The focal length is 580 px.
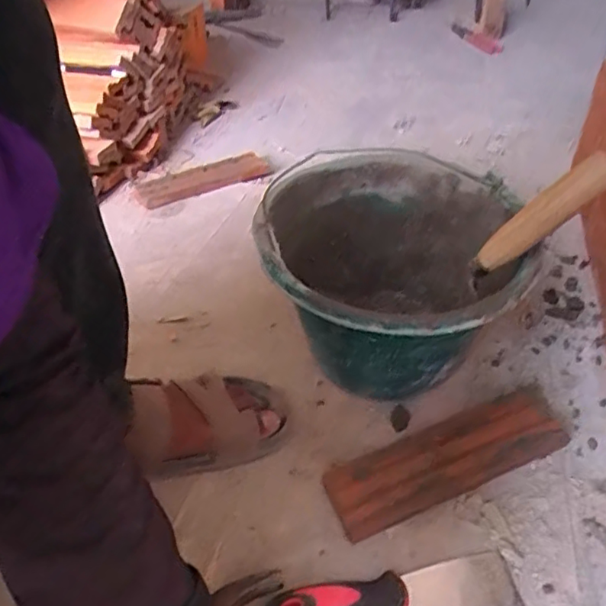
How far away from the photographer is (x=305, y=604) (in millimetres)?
432

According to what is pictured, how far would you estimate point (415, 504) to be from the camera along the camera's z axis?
511 mm

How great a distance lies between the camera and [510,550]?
48.4 centimetres

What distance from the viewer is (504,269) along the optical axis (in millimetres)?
479

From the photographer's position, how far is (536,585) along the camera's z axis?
464mm

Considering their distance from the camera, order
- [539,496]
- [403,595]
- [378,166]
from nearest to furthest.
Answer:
[403,595]
[539,496]
[378,166]

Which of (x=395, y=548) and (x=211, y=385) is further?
(x=211, y=385)

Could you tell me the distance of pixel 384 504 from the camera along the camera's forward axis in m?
0.512

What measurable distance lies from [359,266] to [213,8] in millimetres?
1326

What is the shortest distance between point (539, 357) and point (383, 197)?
0.829ft

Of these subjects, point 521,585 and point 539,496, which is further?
point 539,496

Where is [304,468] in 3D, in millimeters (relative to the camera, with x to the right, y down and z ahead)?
(2, 157, 548)

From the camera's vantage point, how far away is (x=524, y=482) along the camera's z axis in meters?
0.534

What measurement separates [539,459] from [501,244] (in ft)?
0.683

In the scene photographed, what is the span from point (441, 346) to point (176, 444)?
0.858 ft

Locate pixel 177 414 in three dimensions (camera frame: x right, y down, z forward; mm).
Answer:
(-119, 105, 545)

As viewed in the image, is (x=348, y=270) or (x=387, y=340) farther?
(x=348, y=270)

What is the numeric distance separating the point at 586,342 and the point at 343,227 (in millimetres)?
319

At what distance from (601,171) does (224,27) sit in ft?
4.175

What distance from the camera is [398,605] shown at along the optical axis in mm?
445

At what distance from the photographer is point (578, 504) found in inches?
20.79

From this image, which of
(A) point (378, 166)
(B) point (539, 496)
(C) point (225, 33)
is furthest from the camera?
(C) point (225, 33)

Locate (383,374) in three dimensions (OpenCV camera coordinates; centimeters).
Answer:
(7.5, 6.6, 53.6)
